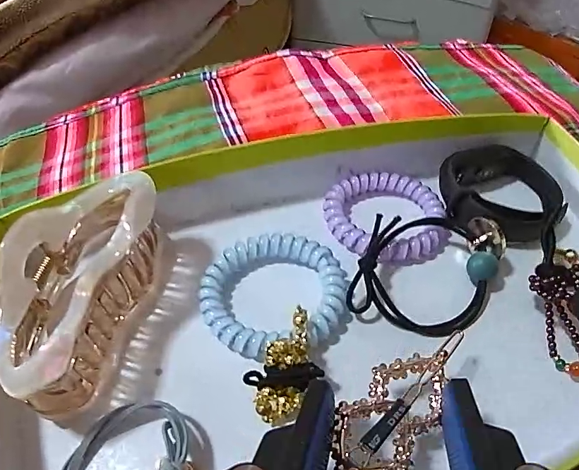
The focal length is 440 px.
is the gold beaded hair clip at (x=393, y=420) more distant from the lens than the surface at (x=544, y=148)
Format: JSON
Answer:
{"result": false}
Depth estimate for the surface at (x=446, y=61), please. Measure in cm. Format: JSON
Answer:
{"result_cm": 29.4}
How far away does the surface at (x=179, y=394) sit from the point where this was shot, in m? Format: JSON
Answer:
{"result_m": 0.137}
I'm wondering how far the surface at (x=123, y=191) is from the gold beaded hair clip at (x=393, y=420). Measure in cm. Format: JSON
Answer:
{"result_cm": 12.2}
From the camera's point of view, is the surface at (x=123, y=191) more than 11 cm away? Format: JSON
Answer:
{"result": true}
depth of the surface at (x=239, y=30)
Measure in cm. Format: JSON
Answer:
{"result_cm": 68.7}
